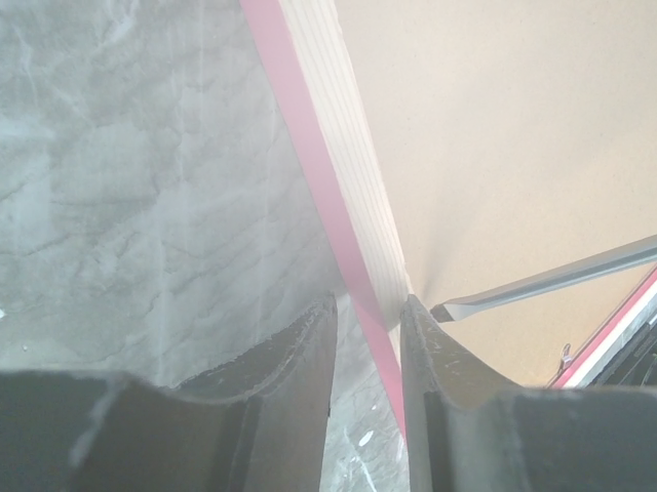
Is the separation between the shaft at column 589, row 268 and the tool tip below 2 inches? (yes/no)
No
